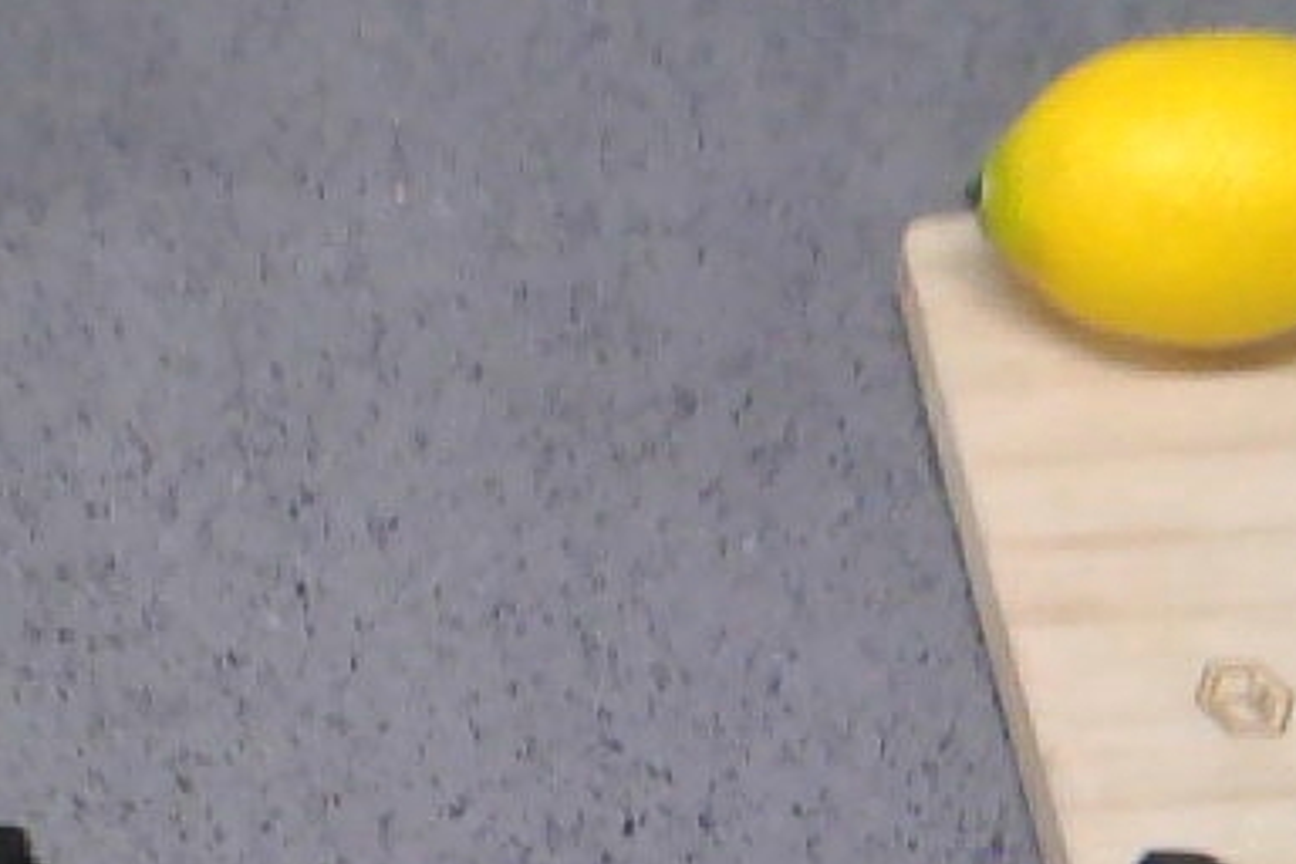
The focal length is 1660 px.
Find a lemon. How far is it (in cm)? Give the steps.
Position in the image: (1206, 187)
Opposite edges: (1185, 33), (1220, 349)
Apparent size = √((1220 − 1185)² + (349 − 33)²) = 318 px
Actual size ≈ 6.4 cm
Depth = focal length × actual size ÷ apparent size = 1660 × 6.4 ÷ 318 = 33.4 cm
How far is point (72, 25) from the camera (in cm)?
47.6
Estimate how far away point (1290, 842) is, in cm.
29.2
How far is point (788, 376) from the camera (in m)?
0.387
